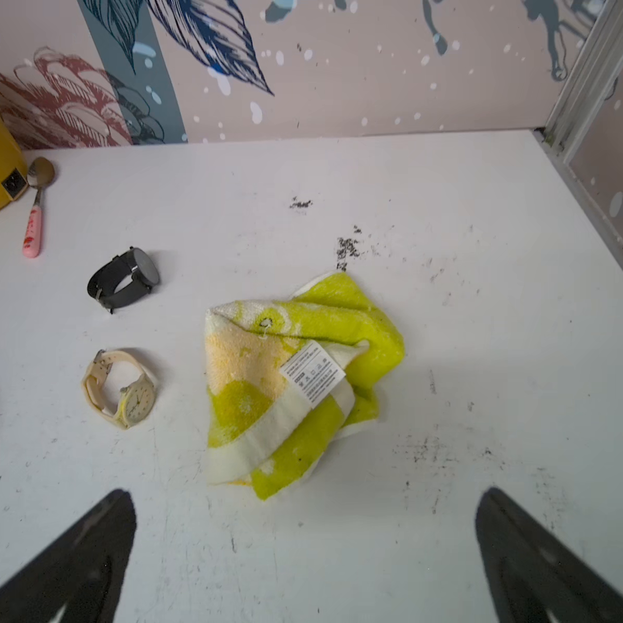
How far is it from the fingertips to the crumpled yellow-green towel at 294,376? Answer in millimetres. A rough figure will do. Approximately 131 mm.
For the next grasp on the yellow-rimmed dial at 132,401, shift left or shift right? Left.
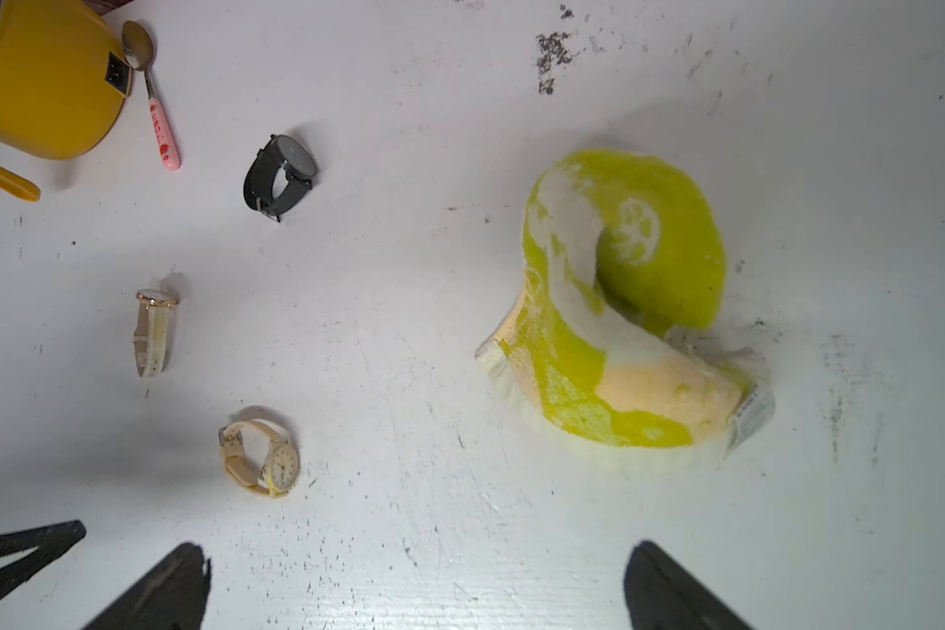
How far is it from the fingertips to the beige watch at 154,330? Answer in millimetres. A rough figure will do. Approximately 361 mm.
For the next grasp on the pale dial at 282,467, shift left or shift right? Left.
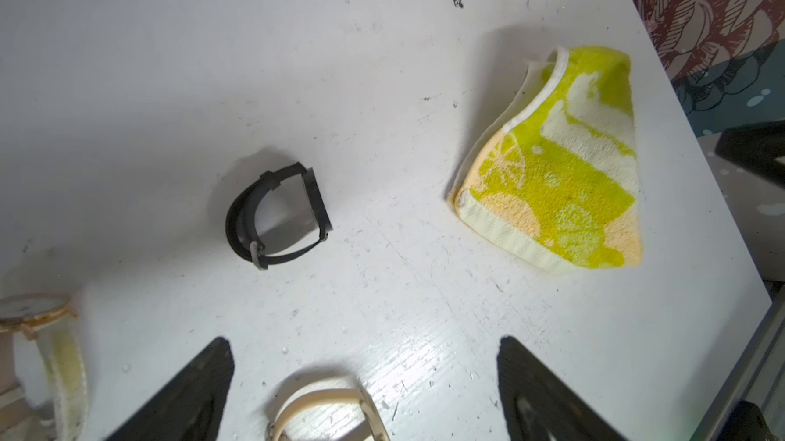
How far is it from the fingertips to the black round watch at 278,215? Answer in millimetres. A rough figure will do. Approximately 123 mm.
